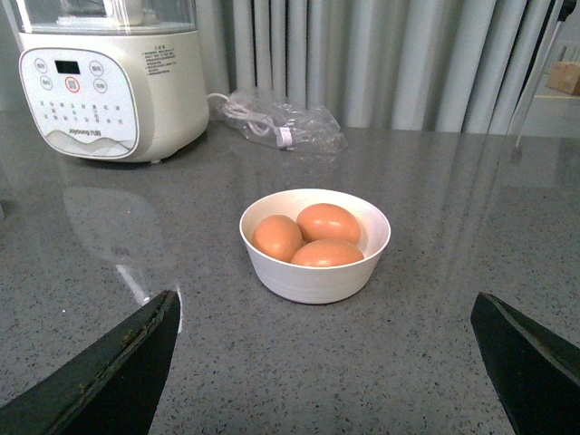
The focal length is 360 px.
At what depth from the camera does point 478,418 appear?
7.73 inches

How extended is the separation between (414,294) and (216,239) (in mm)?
184

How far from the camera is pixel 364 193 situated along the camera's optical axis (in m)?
0.44

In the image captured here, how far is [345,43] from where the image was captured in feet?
2.09

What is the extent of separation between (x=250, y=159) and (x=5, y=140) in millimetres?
419

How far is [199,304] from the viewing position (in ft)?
0.88

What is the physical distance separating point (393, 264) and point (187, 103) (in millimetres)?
355

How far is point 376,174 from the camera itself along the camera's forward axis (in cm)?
48.9

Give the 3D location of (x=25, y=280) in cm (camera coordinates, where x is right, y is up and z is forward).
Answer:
(-21.4, -4.7, 28.9)

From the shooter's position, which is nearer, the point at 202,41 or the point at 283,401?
the point at 283,401

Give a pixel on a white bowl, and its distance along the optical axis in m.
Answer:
(308, 277), 0.242 m

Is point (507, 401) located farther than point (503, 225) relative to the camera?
No

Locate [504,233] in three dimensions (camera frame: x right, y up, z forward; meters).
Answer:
(0.216, -0.011, 0.362)

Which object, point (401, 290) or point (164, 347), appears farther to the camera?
point (401, 290)

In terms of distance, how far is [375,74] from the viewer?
648 millimetres

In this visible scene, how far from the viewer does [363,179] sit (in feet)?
1.55

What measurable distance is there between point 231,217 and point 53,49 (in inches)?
11.09

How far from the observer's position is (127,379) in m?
0.07
